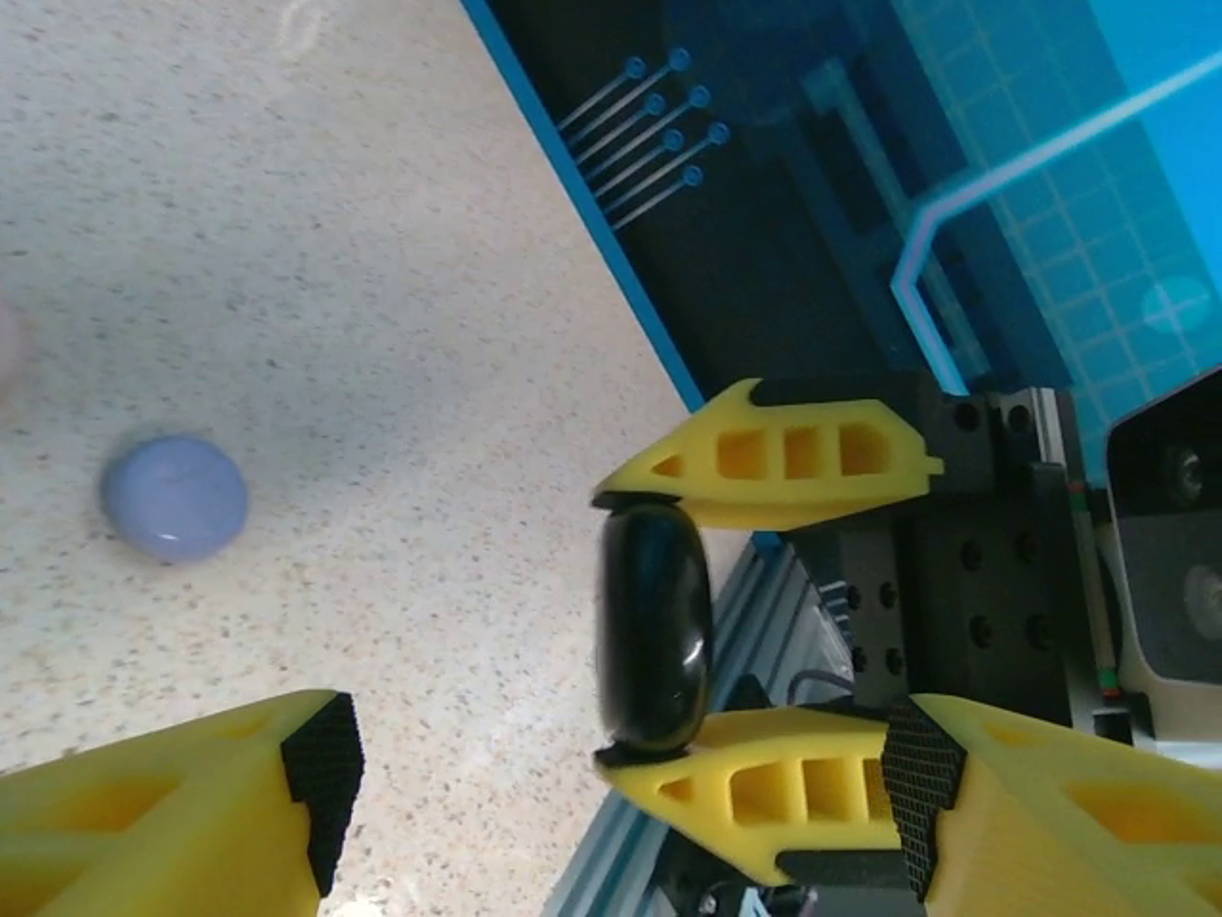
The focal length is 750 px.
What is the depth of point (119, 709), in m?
0.25
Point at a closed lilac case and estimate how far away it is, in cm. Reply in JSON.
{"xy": [174, 497], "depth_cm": 27.1}
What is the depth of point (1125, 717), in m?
0.14
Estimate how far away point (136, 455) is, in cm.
26.8
